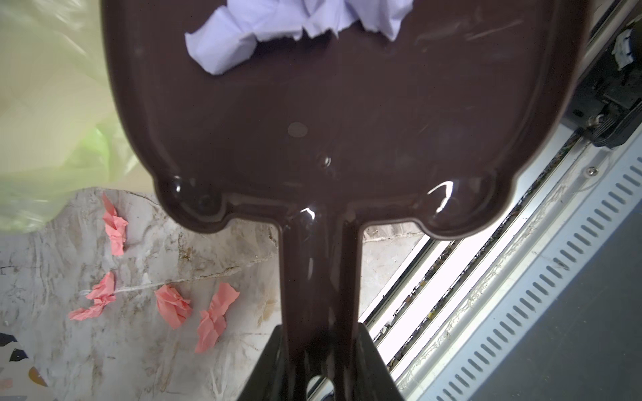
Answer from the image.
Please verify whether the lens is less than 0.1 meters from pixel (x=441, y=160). Yes.
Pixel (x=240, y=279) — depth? ~0.325 meters.
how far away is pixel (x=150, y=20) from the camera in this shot ~0.079 meters.
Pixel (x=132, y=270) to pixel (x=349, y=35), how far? ~0.442 meters.
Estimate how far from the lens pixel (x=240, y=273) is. ~0.326 meters.
